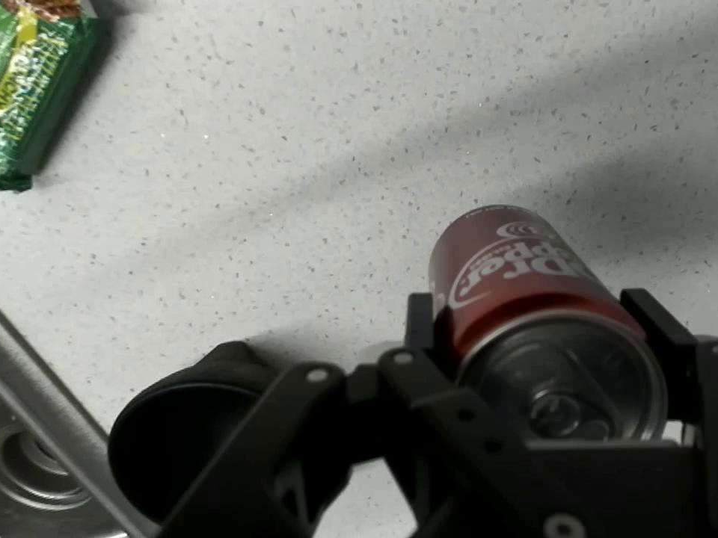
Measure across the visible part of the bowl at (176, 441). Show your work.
Actual span ≈ 9.0 cm
Edges: (122, 491), (227, 357)
Span in the image = √((227 − 122)² + (491 − 357)²) = 170 px
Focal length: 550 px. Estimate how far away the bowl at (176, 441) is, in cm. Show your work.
Distance from the camera = focal length × actual span ÷ span in the image = 550 × 9.0 ÷ 170 = 29.1 cm
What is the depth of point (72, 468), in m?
0.39
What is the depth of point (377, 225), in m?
0.31
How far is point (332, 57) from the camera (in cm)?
27.0
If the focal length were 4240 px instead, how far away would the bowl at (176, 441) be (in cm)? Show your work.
Distance from the camera = focal length × actual span ÷ span in the image = 4240 × 9.0 ÷ 170 = 224.5 cm
